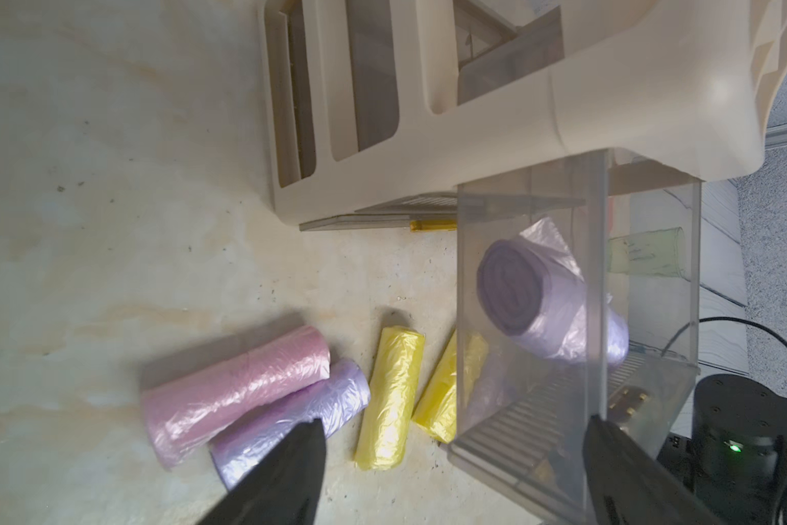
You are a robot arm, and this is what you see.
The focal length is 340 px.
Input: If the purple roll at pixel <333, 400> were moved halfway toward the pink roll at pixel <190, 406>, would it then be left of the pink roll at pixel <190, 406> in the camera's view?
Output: no
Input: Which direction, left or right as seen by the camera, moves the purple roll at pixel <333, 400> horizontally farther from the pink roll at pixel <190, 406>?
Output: right
